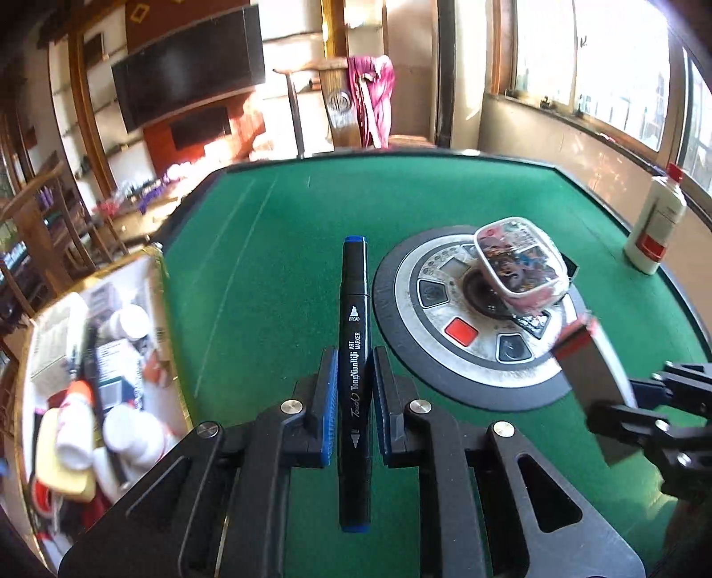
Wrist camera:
From the camera's viewpoint, the closer of the spot at pixel <564, 381> and the spot at pixel <380, 86> is the spot at pixel <564, 381>.
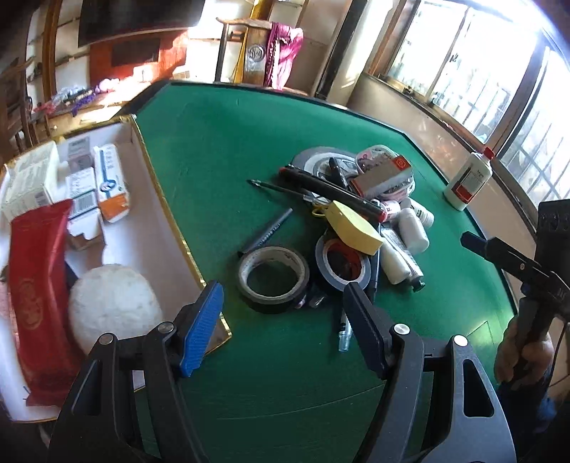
From the camera's viewpoint, the closer of the spot at pixel <356, 319> and the spot at pixel <396, 229> is the spot at pixel <356, 319>.
